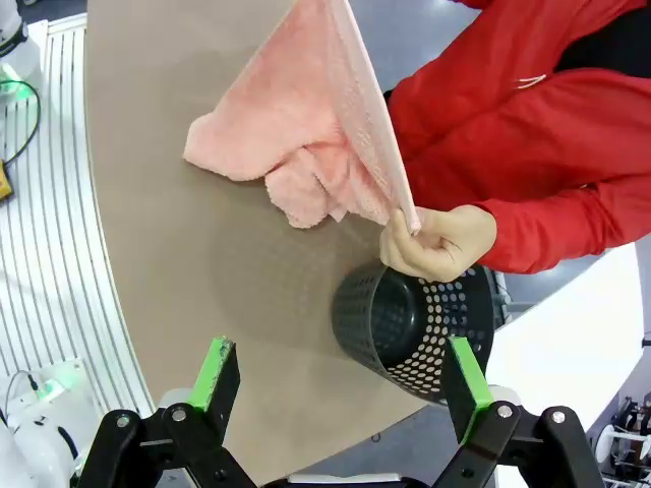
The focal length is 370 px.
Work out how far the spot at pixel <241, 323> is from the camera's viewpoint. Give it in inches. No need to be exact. 24 inches from the camera.
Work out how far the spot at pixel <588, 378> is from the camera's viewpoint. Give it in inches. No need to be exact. 40 inches from the camera.
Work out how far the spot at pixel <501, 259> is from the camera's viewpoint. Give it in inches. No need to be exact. 15 inches from the camera.
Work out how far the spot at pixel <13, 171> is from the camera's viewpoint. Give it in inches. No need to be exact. 23 inches from the camera.
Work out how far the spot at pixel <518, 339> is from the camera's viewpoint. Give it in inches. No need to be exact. 34 inches from the camera.
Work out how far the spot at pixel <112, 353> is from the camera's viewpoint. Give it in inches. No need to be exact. 25 inches from the camera.
